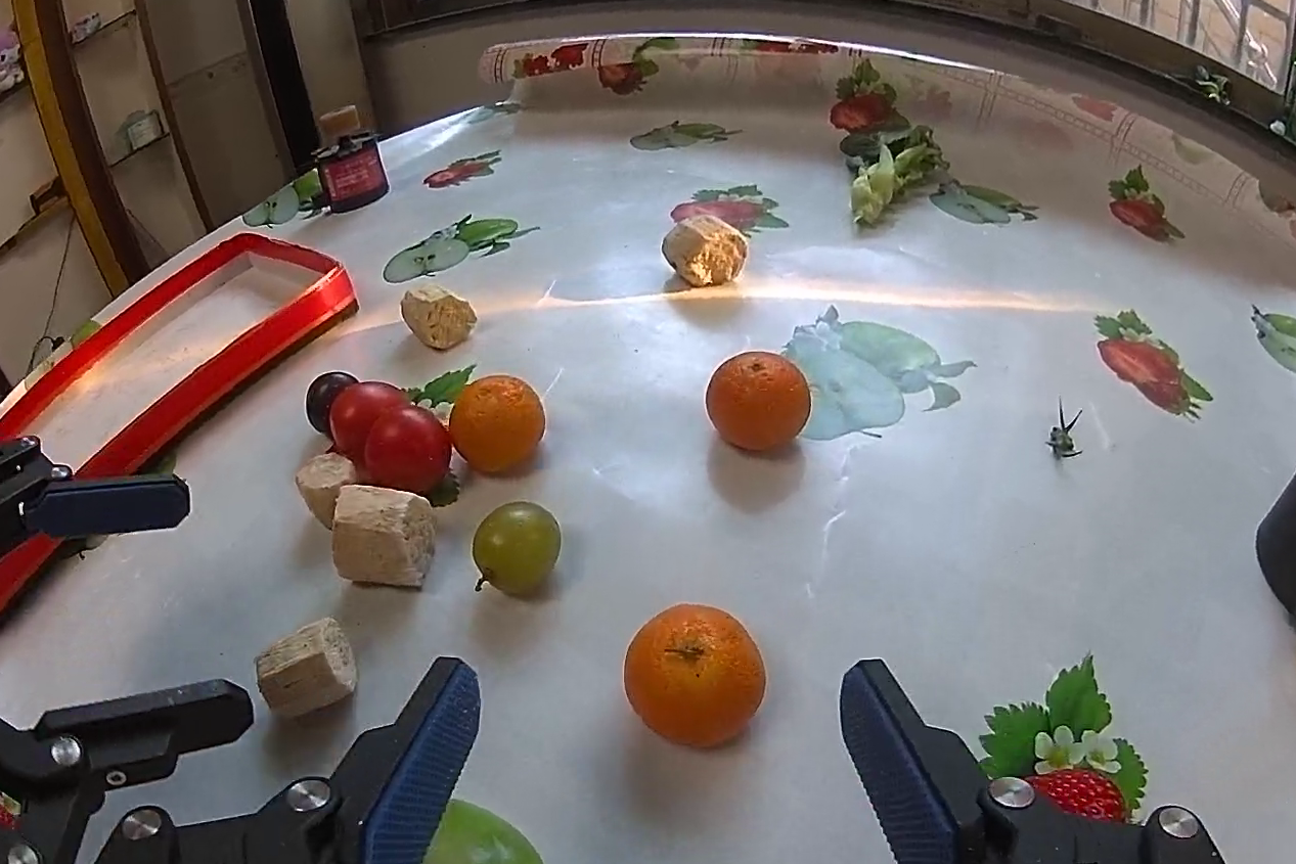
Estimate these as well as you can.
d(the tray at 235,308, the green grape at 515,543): 34 centimeters
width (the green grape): 3 centimeters
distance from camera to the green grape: 18 centimeters
